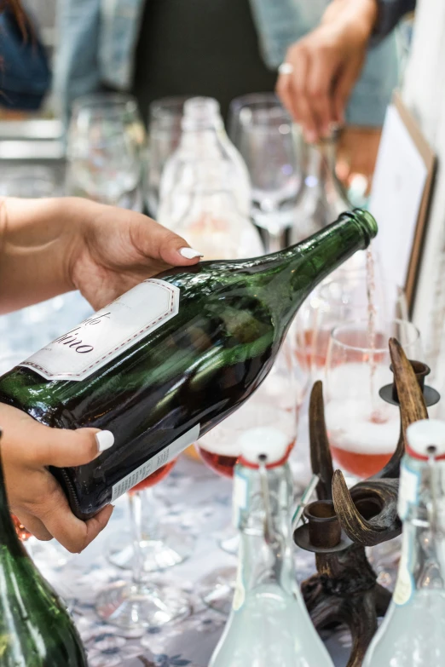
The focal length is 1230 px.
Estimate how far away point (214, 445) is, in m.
0.972
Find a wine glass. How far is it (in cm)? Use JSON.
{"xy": [227, 454], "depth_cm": 96.2}
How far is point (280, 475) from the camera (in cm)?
67.4
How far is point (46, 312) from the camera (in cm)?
140.6
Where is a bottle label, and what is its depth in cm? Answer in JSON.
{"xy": [106, 333], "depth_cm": 83.5}
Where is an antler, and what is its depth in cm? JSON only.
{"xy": [405, 401], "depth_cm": 82.7}
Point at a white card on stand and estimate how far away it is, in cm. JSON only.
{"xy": [396, 196], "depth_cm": 126.6}
